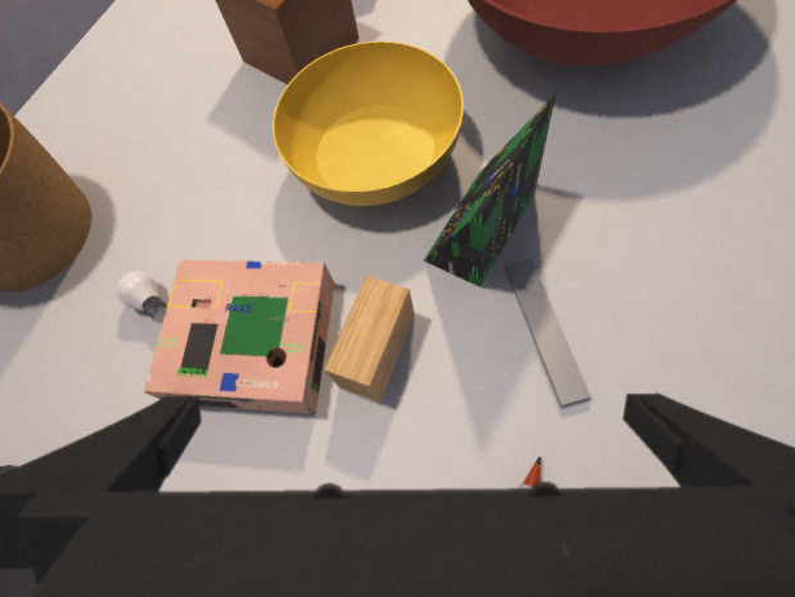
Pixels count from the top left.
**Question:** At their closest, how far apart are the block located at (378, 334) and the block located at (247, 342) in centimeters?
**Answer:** 1.1

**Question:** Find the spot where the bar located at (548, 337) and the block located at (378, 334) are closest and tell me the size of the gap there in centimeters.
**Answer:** 5.7

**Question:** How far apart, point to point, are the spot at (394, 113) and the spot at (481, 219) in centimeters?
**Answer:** 15.0

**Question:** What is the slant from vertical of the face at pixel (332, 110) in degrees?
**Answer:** 44

